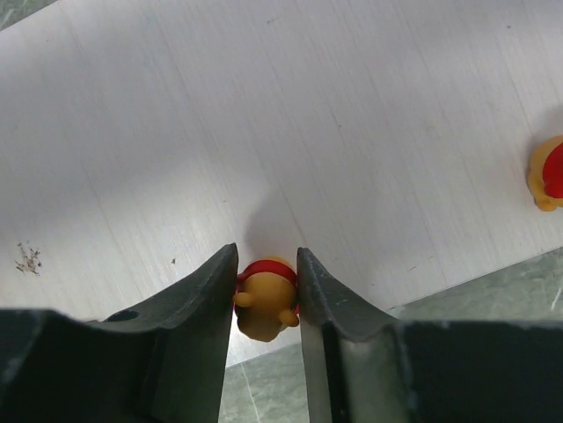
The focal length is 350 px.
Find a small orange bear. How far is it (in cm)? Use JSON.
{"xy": [264, 308], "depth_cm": 12.5}
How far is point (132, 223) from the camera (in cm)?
17.2
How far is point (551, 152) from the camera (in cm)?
13.5
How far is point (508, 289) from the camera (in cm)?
22.0
